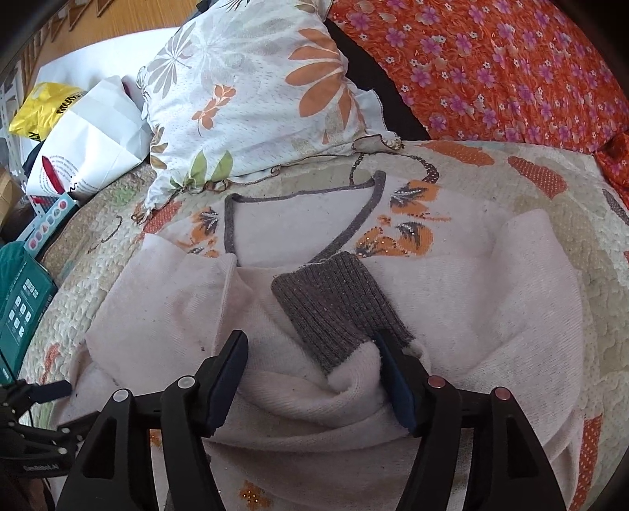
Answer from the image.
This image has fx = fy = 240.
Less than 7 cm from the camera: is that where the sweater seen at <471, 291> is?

No.

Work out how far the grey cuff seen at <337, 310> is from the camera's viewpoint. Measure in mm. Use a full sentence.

Looking through the camera, the grey cuff seen at <337, 310> is about 124 mm away.

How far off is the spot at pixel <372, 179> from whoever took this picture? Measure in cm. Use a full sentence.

From where the picture was taken, the spot at pixel <372, 179> is about 23.4 cm away.

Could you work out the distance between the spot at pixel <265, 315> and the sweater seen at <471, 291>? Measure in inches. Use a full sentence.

The vector from the spot at pixel <265, 315> to the sweater seen at <471, 291> has a length of 4.8 in.

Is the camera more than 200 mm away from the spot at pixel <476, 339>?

No.

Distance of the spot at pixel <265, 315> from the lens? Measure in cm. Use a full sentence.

The spot at pixel <265, 315> sits 13.7 cm from the camera.

